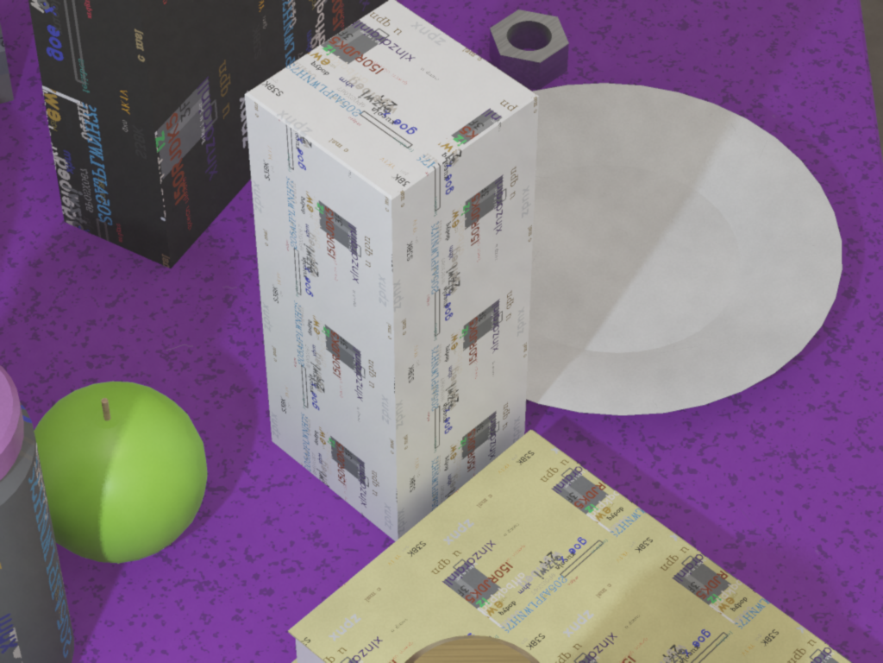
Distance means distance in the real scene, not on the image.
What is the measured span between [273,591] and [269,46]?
0.808 ft

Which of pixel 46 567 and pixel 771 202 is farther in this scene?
pixel 771 202

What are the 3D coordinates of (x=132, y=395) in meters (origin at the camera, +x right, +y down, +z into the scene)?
(-0.115, 0.024, 0.912)

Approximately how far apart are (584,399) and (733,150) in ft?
0.523

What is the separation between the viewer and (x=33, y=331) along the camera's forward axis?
39.94 inches

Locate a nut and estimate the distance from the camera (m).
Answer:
(529, 37), 1.126 m

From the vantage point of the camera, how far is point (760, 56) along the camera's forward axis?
3.700 ft

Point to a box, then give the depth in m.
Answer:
(394, 261), 0.825 m

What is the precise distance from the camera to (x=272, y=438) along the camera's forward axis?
974 mm

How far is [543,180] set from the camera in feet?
3.504

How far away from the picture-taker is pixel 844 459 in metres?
0.971

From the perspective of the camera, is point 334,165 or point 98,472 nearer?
point 334,165

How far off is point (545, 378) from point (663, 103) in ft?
0.556

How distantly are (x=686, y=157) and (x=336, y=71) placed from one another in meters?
0.271

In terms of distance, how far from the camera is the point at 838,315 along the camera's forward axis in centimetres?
102.1

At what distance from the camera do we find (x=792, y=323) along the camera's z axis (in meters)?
1.001

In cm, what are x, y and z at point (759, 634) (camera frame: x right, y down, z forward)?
(11.5, 11.0, 88.9)

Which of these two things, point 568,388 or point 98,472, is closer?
point 98,472

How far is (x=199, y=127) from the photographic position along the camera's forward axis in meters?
1.011
